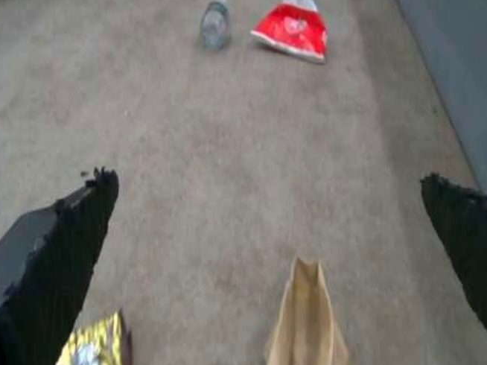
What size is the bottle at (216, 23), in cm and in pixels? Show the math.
Actual span: about 6.2 cm
Edge pixels: (201, 23), (229, 23)
Apparent span = 229 - 201 = 28 px
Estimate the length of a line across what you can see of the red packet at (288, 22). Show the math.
Actual span: about 13.8 cm
Edge pixels: (267, 15), (326, 35)
Apparent span = sqrt((326 - 267)^2 + (35 - 15)^2) = 62 px
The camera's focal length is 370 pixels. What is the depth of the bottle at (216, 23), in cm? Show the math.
Distance from the camera = focal length * actual span / apparent span = 370 * 6.2 / 28 = 81.9 cm
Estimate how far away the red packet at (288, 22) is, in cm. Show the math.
Distance from the camera = focal length * actual span / apparent span = 370 * 13.8 / 62 = 82.4 cm
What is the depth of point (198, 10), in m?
0.965
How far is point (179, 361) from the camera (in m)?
0.361
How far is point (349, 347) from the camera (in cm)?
37.2
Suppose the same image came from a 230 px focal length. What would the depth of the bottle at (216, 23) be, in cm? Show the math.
Distance from the camera = focal length * actual span / apparent span = 230 * 6.2 / 28 = 50.9 cm
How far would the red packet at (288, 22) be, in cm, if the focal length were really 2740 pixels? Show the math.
Distance from the camera = focal length * actual span / apparent span = 2740 * 13.8 / 62 = 609.9 cm
